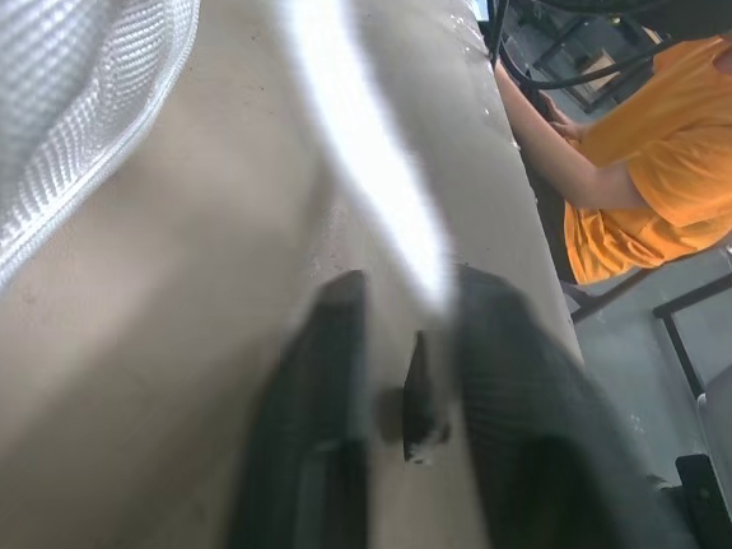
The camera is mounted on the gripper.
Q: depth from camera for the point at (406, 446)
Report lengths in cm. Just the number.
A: 8.5
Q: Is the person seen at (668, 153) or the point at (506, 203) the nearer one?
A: point at (506, 203)
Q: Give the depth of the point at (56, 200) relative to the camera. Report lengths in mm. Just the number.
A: 69
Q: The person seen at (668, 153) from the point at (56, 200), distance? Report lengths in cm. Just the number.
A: 93.4
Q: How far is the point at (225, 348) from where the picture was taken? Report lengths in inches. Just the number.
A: 3.4
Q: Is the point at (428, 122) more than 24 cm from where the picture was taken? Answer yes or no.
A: No.
